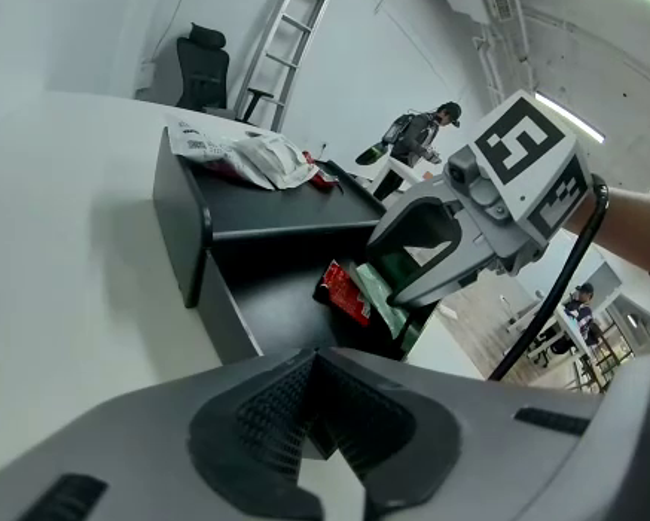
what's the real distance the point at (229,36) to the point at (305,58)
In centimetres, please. 79.4
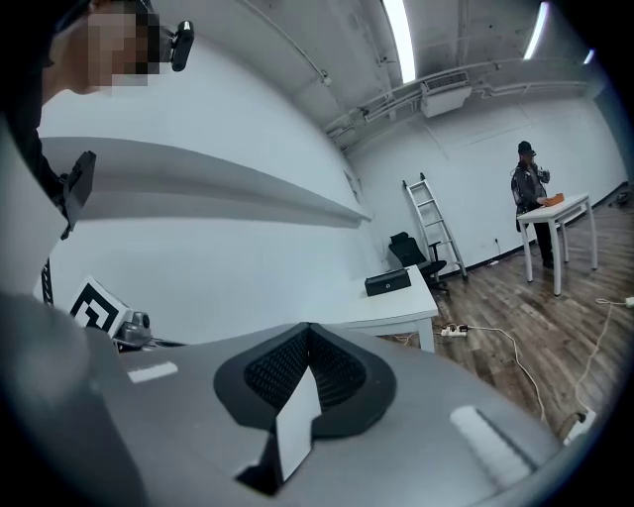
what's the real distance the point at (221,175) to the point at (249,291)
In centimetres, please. 48.2
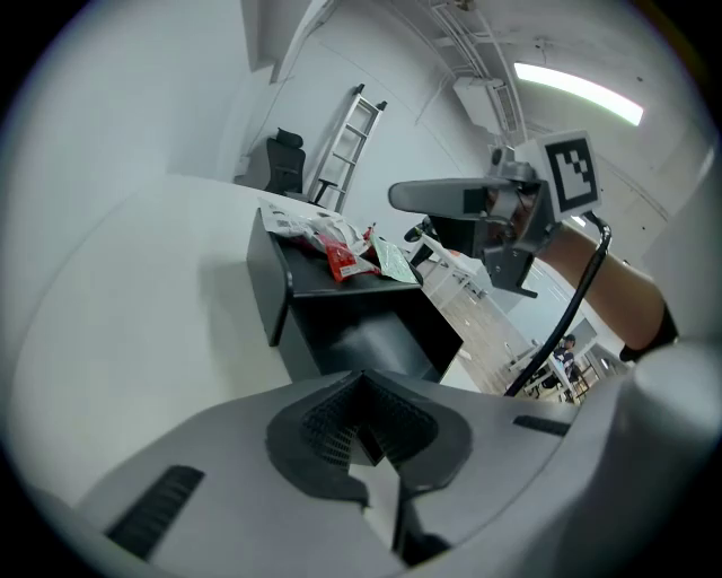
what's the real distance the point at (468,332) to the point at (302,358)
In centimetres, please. 323.1
